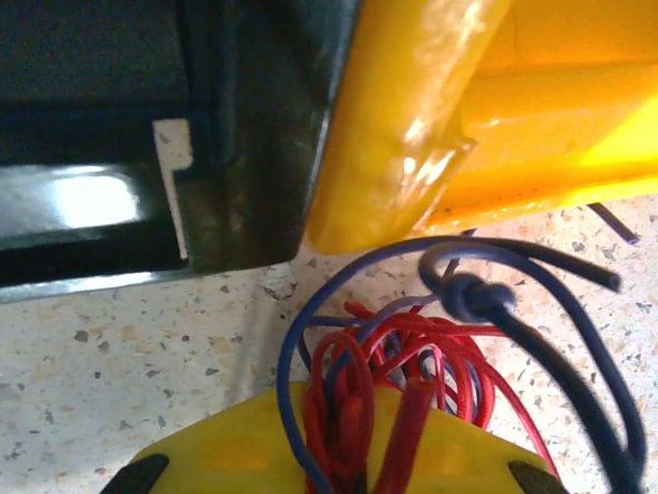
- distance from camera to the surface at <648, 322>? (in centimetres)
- The distance from the camera to the surface at <648, 322> is 13.2 cm.
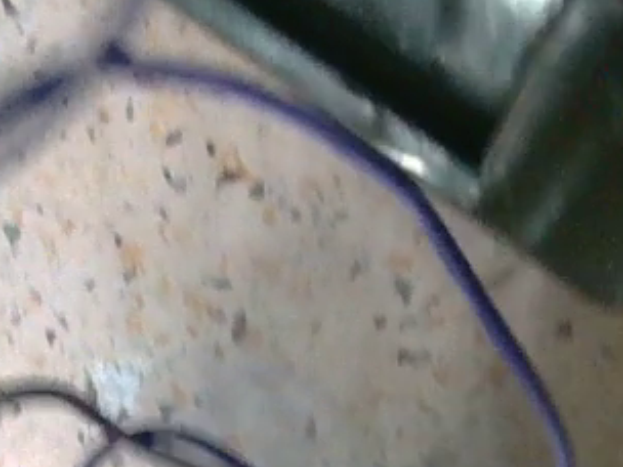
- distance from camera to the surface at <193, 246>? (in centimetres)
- The distance from the camera to the surface at <193, 246> is 10.3 cm.
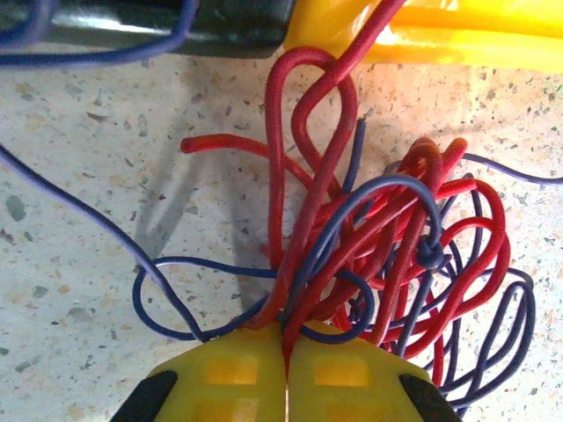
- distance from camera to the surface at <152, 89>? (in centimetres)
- The distance from the camera to the surface at <152, 89> is 8.0 cm.
